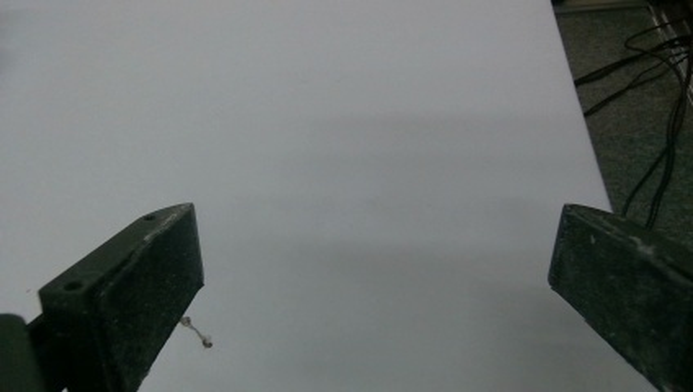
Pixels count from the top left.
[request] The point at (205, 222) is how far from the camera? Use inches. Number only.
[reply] 6.0
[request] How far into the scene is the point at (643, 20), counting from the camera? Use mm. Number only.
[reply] 1046
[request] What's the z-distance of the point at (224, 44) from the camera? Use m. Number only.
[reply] 0.208
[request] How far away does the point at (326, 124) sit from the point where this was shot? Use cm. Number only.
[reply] 16.6
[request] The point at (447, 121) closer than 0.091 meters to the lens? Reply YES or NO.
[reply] NO
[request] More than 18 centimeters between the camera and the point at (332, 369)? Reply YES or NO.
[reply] NO
